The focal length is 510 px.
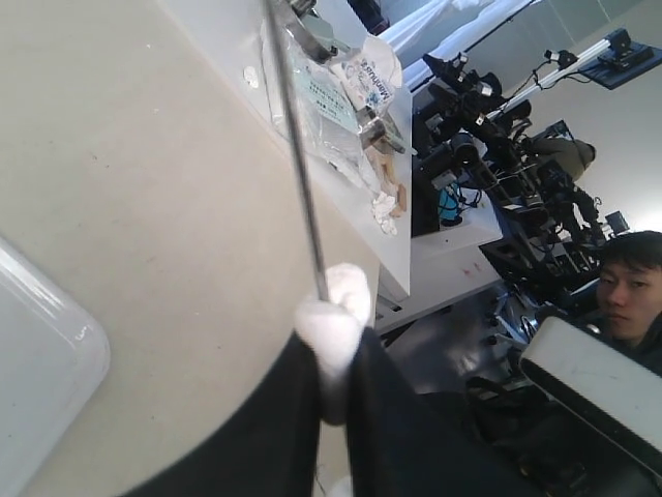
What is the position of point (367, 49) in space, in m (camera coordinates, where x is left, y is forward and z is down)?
(-0.080, 1.082, -0.372)

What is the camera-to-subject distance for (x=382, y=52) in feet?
3.55

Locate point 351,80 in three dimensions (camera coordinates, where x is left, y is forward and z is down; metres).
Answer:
(-0.044, 1.050, -0.298)

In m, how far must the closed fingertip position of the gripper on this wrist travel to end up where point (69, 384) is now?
0.26

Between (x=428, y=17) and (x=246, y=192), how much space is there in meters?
3.08

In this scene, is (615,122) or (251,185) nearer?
(251,185)

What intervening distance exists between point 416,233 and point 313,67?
32.76 inches

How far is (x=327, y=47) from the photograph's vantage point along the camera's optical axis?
110.7cm

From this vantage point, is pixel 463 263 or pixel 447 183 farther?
pixel 463 263

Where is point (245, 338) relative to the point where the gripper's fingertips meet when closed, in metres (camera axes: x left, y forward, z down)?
(0.079, 0.351, 0.072)

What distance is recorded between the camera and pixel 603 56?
1516 millimetres

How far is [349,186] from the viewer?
0.89 metres

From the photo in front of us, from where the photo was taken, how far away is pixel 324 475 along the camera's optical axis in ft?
1.50

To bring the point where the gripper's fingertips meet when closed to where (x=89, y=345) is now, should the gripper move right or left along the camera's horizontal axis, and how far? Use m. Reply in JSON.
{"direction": "left", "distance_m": 0.158}

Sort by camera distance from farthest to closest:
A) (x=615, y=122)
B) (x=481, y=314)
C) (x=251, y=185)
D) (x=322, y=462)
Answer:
(x=615, y=122) → (x=481, y=314) → (x=251, y=185) → (x=322, y=462)

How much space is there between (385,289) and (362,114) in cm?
34.8

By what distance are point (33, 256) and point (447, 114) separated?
114.8cm

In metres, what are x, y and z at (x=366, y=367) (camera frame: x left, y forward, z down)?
(-0.007, 0.095, 0.026)

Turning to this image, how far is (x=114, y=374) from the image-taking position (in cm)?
34.5

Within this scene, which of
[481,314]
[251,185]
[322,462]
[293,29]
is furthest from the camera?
[481,314]

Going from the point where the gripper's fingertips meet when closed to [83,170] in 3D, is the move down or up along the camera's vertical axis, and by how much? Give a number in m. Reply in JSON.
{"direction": "up", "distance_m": 0.077}

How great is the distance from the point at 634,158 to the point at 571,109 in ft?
2.53

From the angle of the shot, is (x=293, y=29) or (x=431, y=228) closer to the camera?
(x=293, y=29)

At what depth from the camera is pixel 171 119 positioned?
573mm

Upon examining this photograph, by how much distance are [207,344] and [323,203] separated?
0.39 meters

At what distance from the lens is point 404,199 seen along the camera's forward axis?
1152 mm

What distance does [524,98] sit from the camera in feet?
5.29
